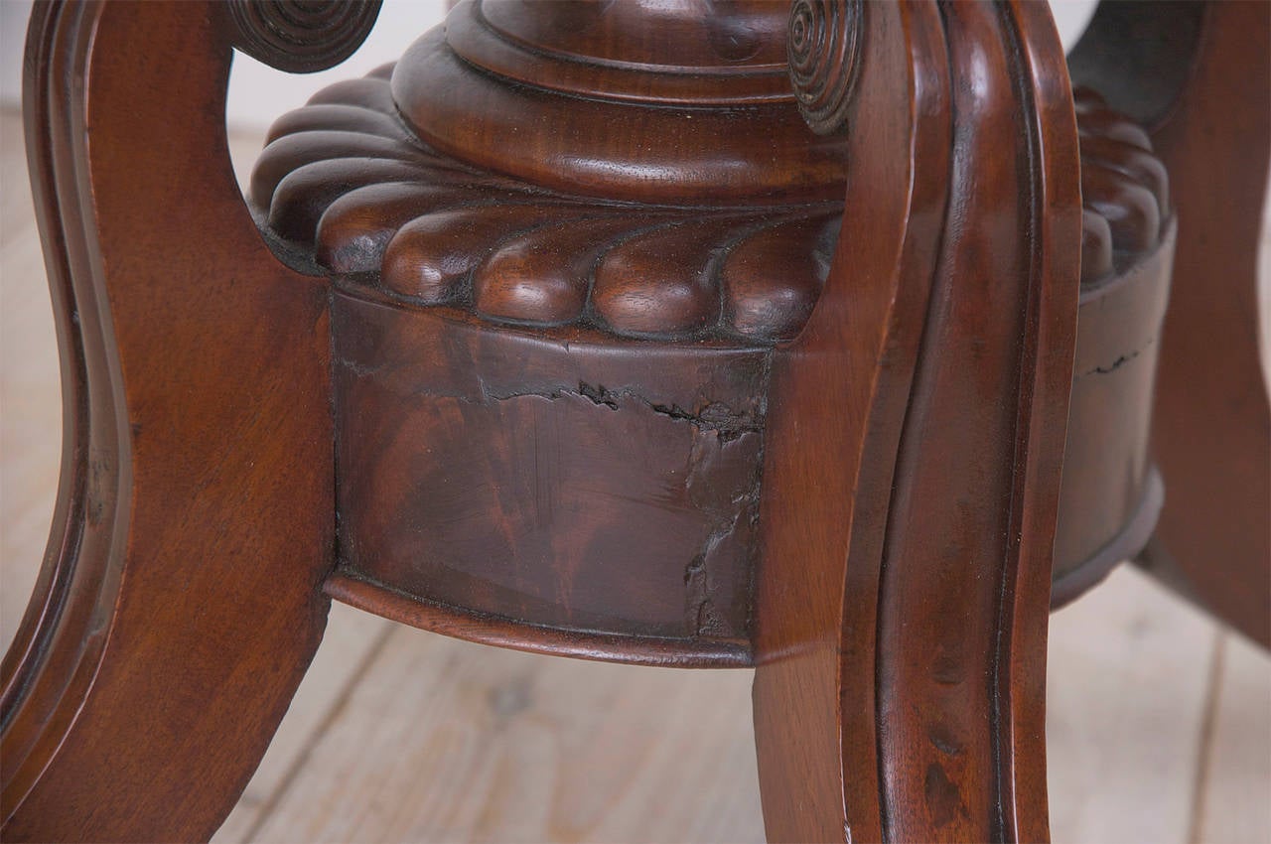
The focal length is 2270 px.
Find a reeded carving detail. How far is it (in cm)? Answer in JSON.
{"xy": [607, 244], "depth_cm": 67.9}
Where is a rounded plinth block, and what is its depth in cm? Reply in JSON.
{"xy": [626, 334], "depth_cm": 66.3}
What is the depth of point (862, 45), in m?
0.602
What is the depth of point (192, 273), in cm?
67.3
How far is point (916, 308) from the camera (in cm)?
59.1
